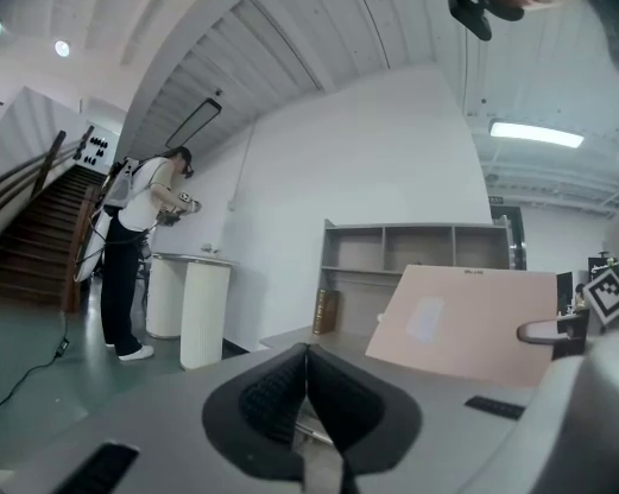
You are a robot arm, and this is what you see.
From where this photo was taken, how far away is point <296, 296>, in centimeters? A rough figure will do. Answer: Estimated at 111 centimeters.
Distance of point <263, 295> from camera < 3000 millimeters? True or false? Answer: True.
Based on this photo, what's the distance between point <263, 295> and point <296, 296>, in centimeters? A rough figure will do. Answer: I get 29 centimeters.
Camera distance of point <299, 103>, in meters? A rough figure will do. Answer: Looks like 1.58 meters.
